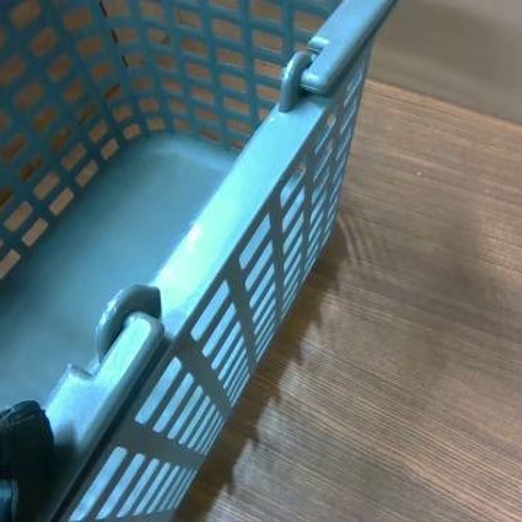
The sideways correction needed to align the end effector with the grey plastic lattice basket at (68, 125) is 20.0 centimeters to the left.
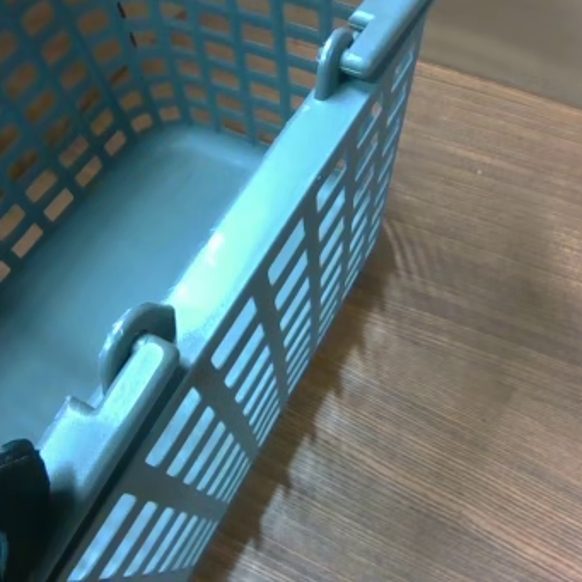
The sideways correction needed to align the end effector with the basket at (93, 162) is 20.3 centimeters to the left.
